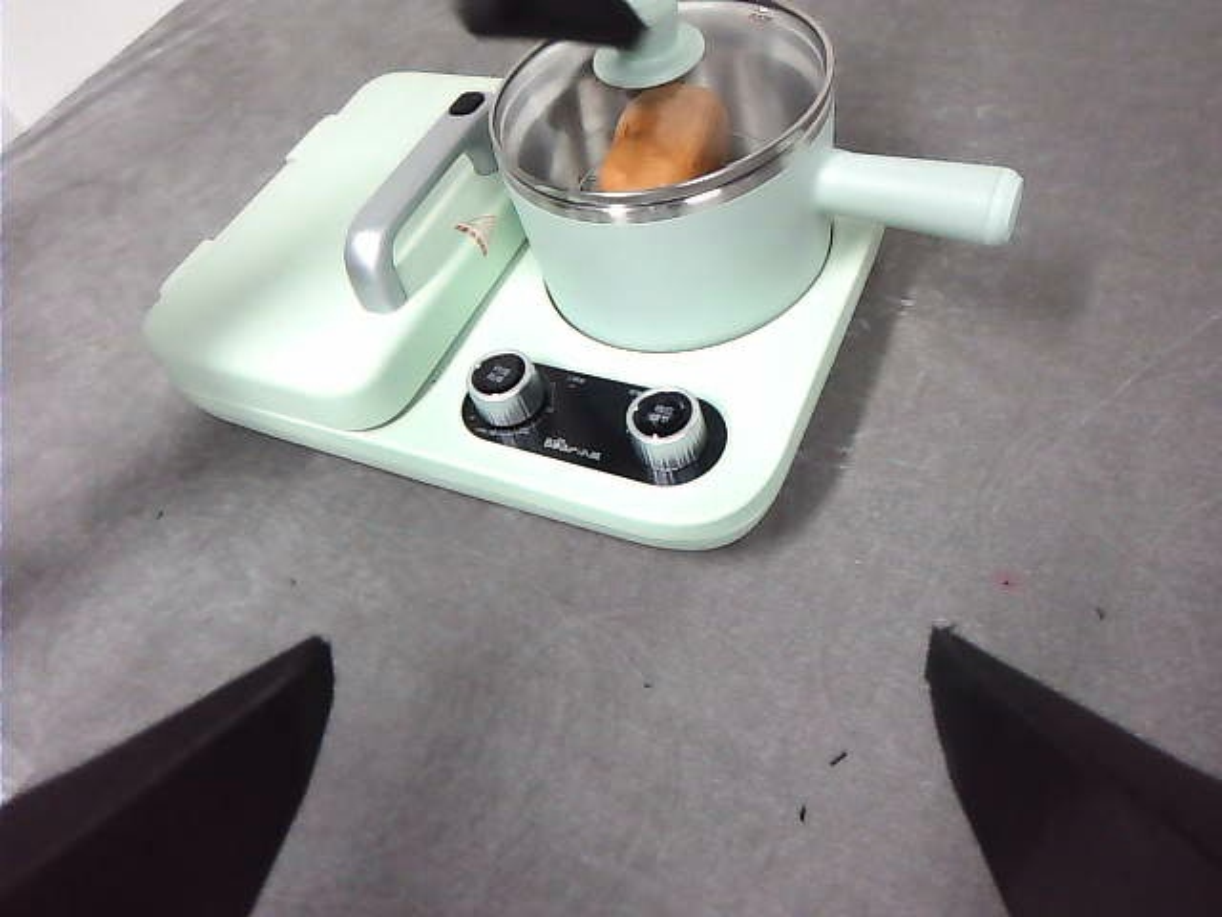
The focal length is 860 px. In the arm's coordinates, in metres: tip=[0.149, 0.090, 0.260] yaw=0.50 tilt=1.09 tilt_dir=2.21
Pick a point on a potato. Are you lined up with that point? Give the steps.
Potato: at (663, 138)
Spot straight below the gripper: below the picture
Error right in the picture ≈ -0.009 m
Error up in the picture ≈ 0.295 m
Picture right, in the arm's axes = (cos(yaw), sin(yaw)) = (cos(0.50), sin(0.50)) = (0.878, 0.479)
Picture up, in the arm's axes = (-sin(yaw), cos(yaw)) = (-0.479, 0.878)
Move = error right * picture right + error up * picture up = -0.009 * (0.878, 0.479) + 0.295 * (-0.479, 0.878) = (-0.149, 0.255) m
Goal = tip + move = (0.149, 0.090) + (-0.149, 0.255) = (0.000, 0.345) m
Distance to move = sqrt((-0.149)^2 + 0.255^2) = 0.295 m
Lined up (within 0.02 m)? 0.295 >= 0.02, so no
